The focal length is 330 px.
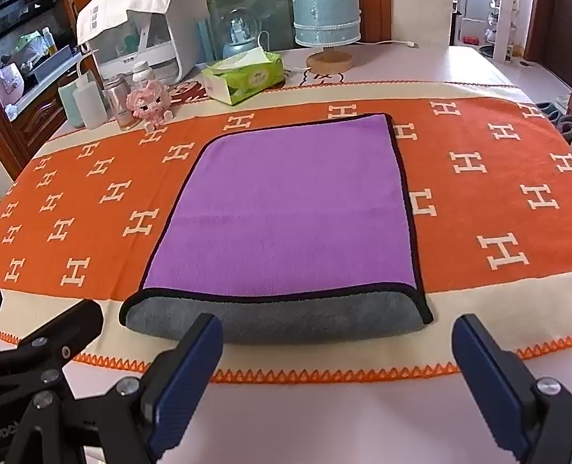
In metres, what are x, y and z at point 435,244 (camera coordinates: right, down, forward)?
(0.154, 0.014, 0.318)

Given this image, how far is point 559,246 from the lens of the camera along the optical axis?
279 mm

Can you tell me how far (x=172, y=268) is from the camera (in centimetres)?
35.5

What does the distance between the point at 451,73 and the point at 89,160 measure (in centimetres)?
76.0

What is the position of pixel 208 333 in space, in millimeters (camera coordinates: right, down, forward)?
(-29, 37, 116)

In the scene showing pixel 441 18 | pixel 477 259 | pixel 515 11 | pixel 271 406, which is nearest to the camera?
pixel 271 406

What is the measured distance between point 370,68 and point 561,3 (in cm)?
296.8

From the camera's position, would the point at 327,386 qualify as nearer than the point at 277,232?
Yes

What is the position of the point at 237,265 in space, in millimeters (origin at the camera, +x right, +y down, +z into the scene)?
(-50, 35, 343)

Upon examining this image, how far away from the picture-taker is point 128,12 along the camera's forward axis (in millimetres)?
566

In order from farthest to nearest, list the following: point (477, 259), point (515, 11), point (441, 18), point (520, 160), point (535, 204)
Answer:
point (515, 11)
point (441, 18)
point (520, 160)
point (535, 204)
point (477, 259)

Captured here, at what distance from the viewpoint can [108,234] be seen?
420 mm

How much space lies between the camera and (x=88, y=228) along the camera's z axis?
43.7cm

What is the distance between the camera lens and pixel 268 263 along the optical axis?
33.8 cm

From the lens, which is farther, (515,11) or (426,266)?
(515,11)

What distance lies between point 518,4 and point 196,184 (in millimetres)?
3205

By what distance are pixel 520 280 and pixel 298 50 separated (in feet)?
2.43

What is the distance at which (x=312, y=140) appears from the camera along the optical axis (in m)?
0.46

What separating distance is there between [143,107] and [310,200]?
0.40 metres

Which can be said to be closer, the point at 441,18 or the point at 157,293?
the point at 157,293

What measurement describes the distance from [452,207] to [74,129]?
2.856ft

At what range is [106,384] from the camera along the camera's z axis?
28.0cm

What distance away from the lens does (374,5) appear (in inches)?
26.02
